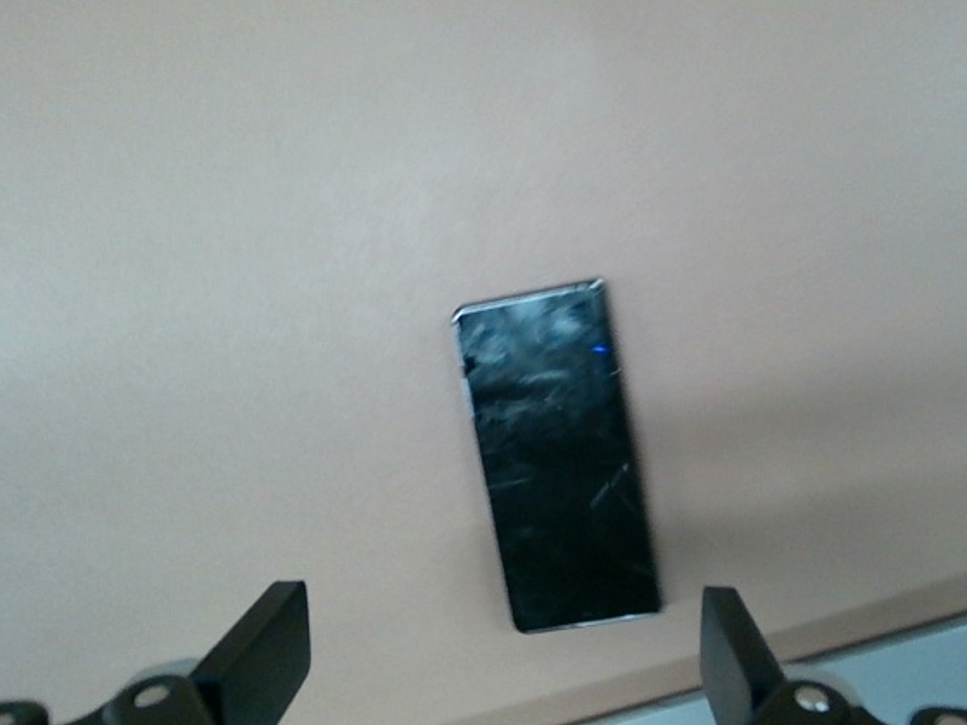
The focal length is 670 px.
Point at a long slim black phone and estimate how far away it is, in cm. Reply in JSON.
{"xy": [541, 370], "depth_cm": 30.6}
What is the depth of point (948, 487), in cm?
30.5
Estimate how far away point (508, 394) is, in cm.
30.7
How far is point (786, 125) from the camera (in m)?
0.299
